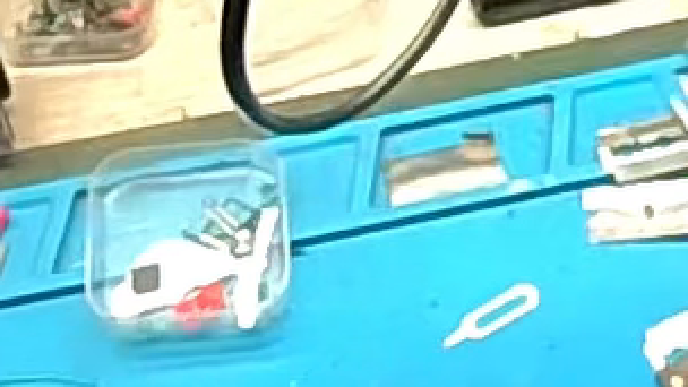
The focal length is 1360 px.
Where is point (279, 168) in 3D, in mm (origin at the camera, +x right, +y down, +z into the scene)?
(-21, -8, 440)

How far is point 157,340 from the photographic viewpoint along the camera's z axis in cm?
41.6

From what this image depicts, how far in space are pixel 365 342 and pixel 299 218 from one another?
4.6cm

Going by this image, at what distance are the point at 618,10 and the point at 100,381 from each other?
218 millimetres

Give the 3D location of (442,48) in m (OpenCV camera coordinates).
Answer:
(0.034, -0.049, 0.467)

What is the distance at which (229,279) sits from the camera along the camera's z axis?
0.424 meters

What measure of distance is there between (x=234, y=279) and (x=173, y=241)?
0.077 ft

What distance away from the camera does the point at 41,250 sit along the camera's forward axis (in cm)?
43.5

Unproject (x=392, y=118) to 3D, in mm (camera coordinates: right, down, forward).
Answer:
(16, -25, 455)

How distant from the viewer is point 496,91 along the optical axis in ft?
1.517

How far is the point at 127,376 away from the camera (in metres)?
0.412

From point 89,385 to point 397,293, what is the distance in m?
0.098

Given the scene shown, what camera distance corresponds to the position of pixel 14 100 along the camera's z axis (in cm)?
46.8

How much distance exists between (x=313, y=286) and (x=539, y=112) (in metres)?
0.097

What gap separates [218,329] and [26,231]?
2.85 inches

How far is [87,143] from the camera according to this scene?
0.469 m

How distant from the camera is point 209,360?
1.360 feet

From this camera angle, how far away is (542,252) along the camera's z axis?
42.9 centimetres
